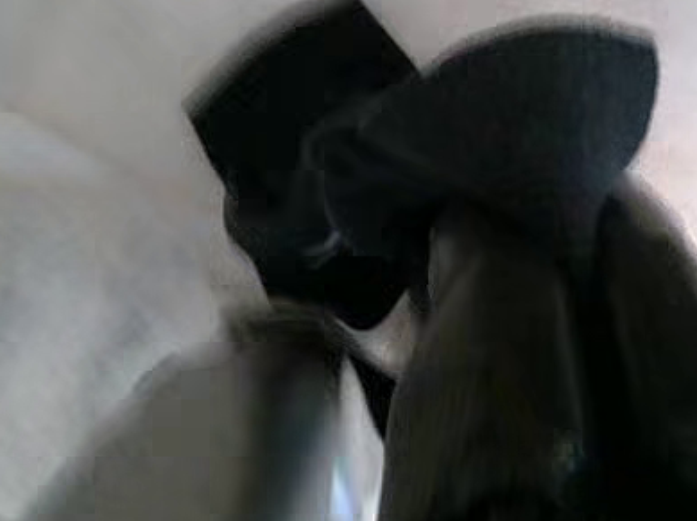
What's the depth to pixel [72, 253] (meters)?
0.662 meters.
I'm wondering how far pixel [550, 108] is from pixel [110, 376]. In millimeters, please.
650 millimeters.
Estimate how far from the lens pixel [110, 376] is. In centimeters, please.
66.7 centimeters.
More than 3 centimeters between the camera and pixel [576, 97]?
Yes.
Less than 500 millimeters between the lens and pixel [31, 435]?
No.
